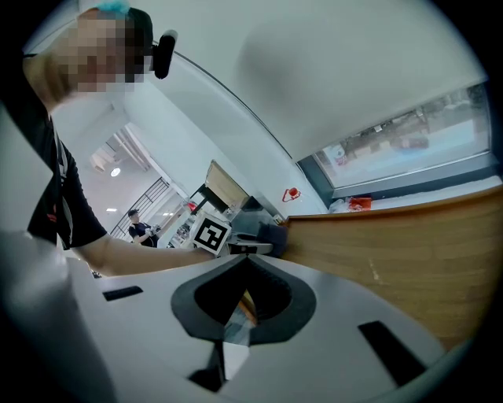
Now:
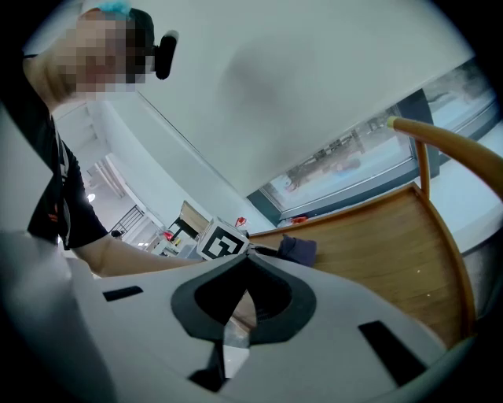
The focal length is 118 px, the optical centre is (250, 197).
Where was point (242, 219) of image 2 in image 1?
[295, 192]
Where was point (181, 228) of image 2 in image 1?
[206, 198]
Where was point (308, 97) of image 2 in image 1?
out of view
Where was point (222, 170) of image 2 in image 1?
[270, 119]
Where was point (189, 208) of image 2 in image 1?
[218, 171]
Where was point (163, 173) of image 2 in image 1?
[185, 121]
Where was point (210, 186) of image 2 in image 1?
[250, 142]
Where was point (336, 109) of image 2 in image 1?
out of view
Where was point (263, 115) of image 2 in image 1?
out of view
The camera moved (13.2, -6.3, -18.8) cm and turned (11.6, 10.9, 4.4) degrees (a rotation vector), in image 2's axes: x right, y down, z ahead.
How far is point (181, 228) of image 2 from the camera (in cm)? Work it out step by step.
Same point in image 1: (206, 198)
Lens distortion: too large to triangulate
Estimated depth ~ 71.2 cm
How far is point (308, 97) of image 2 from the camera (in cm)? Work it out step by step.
Same point in image 1: out of view, so can't triangulate
Estimated depth ~ 27.4 cm
